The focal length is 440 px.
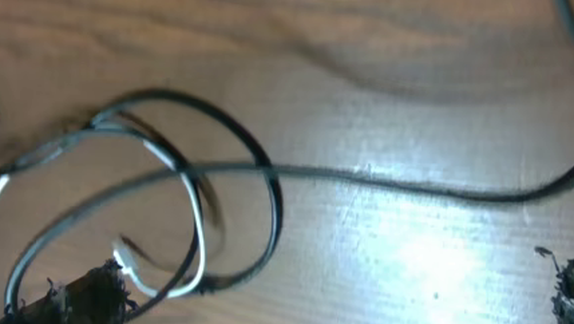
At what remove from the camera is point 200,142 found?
25.8 cm

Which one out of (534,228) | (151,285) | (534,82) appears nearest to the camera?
(534,82)

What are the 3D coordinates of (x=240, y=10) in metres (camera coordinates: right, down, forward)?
(-0.023, -0.076, 0.218)

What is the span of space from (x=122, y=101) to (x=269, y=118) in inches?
3.97

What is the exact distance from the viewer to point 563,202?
0.179 metres

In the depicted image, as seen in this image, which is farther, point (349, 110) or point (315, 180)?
point (315, 180)

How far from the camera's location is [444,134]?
192 mm

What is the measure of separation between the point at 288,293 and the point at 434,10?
0.181m

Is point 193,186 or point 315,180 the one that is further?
point 193,186

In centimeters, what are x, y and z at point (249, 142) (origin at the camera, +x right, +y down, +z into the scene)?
(-2.0, -1.1, 24.2)

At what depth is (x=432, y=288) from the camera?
222 mm

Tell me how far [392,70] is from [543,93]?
0.211 ft

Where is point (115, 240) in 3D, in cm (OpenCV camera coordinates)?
(-12.0, 5.5, 32.2)

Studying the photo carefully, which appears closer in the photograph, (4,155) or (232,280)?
(232,280)

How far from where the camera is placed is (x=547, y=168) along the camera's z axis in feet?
0.580

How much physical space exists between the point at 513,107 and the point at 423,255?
87 mm

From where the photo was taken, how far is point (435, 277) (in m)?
0.219

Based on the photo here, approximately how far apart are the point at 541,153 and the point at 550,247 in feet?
0.149

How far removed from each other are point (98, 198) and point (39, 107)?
0.073 metres

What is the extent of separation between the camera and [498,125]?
18.0cm

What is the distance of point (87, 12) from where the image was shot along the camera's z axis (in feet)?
0.860

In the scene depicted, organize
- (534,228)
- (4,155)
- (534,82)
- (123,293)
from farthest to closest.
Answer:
(4,155)
(534,228)
(534,82)
(123,293)

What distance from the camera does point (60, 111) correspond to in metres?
0.302
